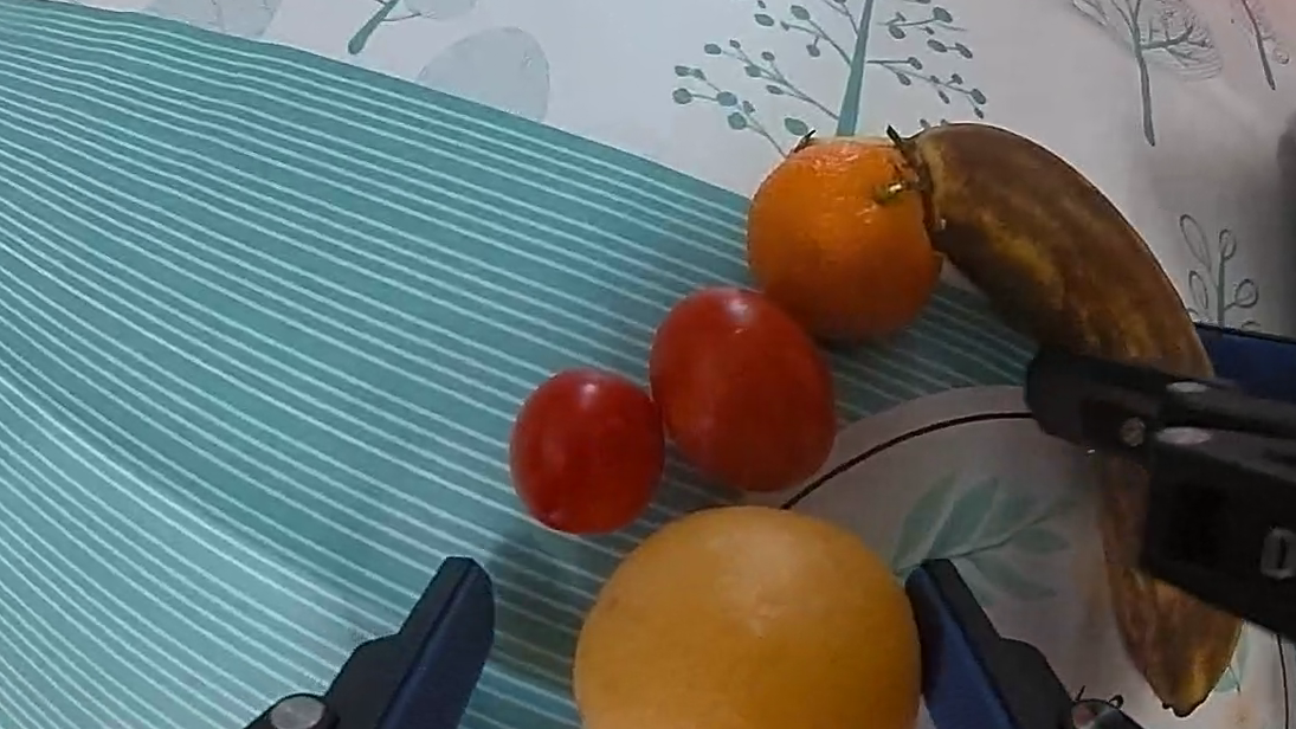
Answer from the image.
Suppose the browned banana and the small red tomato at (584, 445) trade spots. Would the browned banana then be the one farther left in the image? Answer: yes
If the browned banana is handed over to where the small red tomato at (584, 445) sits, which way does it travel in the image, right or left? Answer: left
